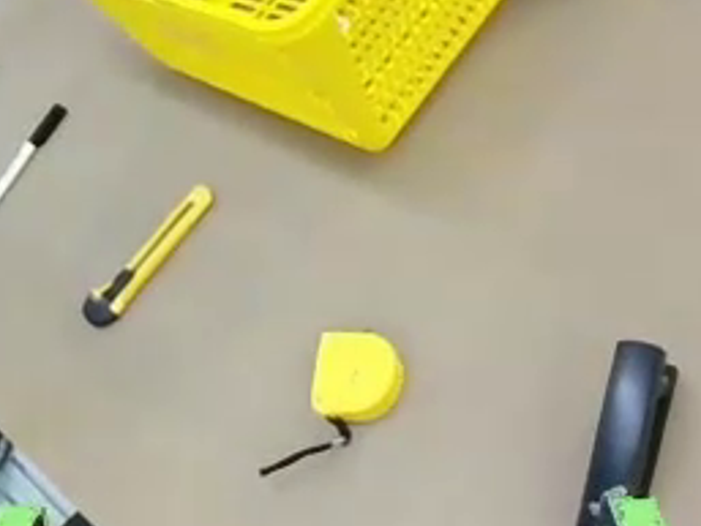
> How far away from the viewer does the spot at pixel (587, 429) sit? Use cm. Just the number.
59.3
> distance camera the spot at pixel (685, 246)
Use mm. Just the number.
628
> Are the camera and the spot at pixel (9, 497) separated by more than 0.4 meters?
Yep.
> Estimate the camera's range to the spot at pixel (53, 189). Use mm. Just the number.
888
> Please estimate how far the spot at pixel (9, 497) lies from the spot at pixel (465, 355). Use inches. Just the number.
19.9
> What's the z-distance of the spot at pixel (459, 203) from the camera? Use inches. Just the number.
28.1
